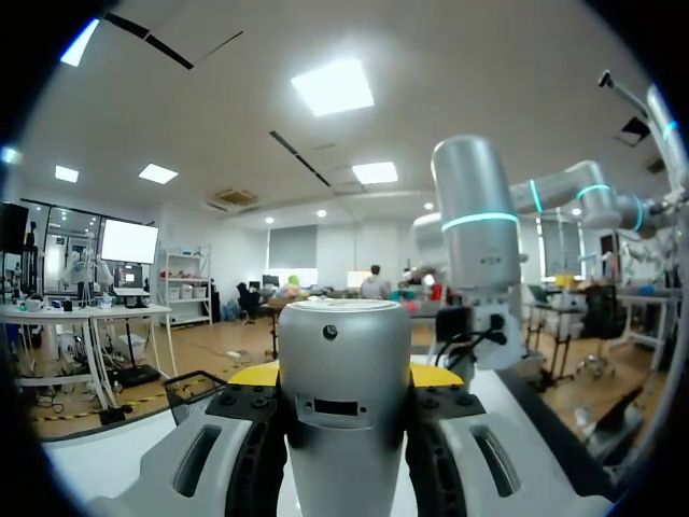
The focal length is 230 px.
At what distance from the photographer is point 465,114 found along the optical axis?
5.777 feet

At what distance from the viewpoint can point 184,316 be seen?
382.3cm

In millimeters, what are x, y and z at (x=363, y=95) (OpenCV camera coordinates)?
(121, -1521, 1612)

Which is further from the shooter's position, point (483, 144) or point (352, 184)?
point (352, 184)

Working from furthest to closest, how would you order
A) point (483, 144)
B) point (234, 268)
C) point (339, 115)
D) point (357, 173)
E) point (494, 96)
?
point (234, 268) > point (357, 173) > point (339, 115) > point (494, 96) > point (483, 144)

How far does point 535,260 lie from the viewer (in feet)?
14.374

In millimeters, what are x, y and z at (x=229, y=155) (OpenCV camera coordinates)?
(-1612, -1490, 2504)

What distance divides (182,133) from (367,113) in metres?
2.136

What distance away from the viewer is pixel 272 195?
13.427ft

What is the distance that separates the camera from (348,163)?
301.8 cm

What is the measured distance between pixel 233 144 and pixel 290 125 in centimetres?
82.3

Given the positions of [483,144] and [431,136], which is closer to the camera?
[483,144]

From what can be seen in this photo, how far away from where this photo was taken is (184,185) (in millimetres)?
3085

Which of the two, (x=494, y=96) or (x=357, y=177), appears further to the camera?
(x=357, y=177)

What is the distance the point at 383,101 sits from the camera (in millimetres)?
1759

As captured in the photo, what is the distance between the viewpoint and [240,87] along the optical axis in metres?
1.389

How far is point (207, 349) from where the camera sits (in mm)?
2612

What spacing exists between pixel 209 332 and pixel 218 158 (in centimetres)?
298.3

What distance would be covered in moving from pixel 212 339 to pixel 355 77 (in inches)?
156.44

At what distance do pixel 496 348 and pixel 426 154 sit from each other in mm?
3089

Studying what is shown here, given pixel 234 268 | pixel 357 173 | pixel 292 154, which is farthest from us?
pixel 234 268

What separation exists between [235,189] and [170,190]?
1.360 m

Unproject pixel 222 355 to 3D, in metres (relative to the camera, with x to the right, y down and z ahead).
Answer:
(-1.664, 1.173, 2.486)
